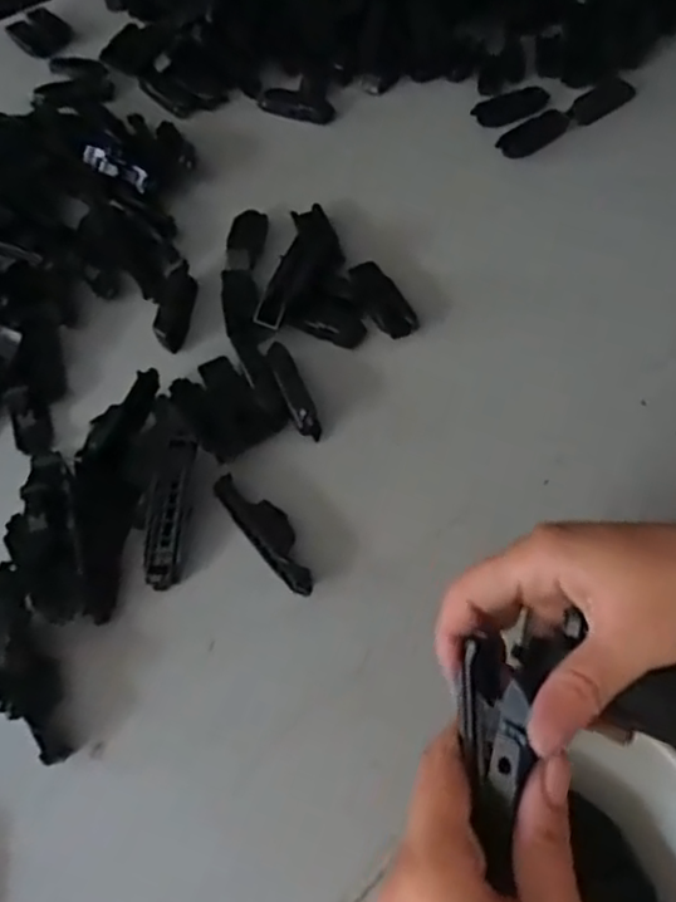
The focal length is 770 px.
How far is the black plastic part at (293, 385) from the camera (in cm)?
44.7
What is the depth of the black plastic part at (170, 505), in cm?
39.5
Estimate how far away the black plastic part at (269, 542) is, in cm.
39.2
